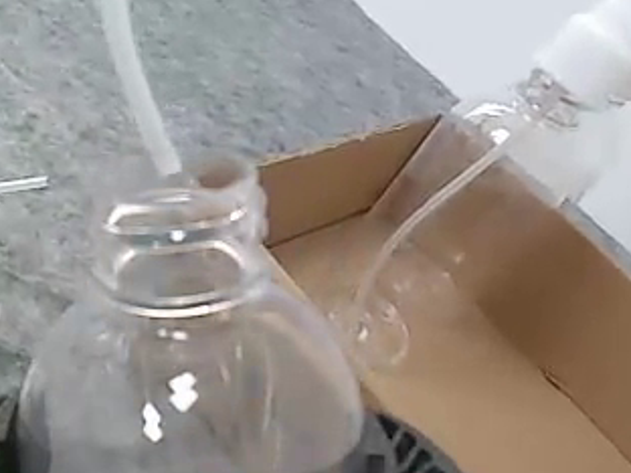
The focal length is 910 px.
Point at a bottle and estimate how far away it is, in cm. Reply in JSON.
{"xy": [191, 419], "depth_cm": 10.8}
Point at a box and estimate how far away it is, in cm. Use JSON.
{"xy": [613, 437], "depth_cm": 32.3}
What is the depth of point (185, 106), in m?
0.372
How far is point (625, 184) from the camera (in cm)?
43.7
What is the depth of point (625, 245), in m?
0.438
